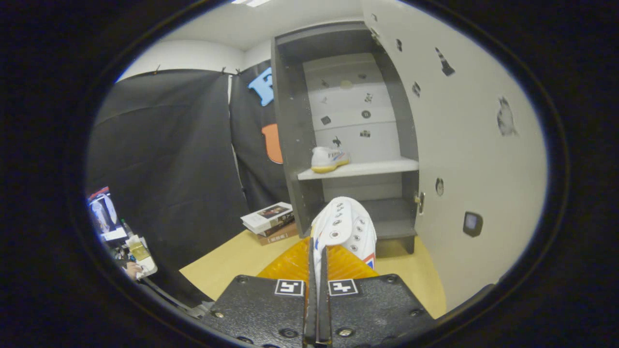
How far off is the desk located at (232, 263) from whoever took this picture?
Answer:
49.3 cm.
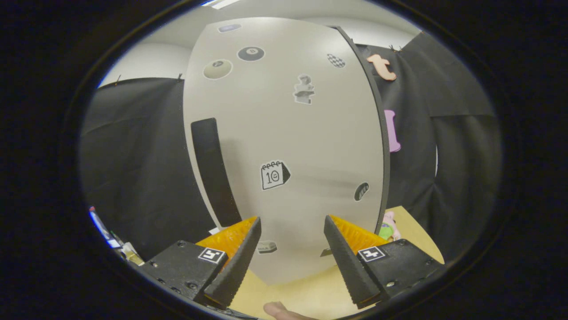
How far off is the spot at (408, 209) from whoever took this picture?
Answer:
79.8 cm.
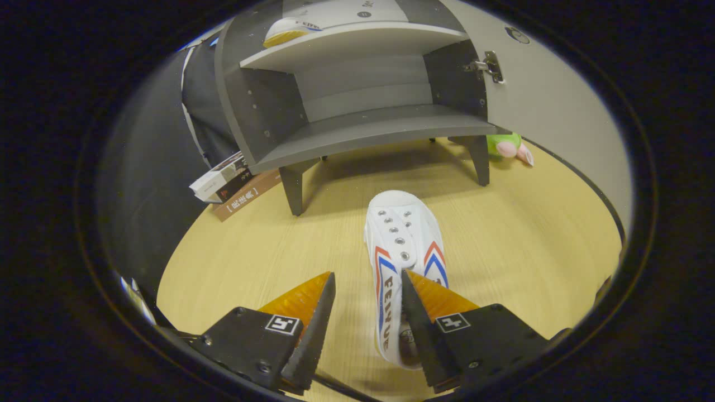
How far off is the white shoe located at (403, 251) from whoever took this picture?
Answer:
15.7 cm.
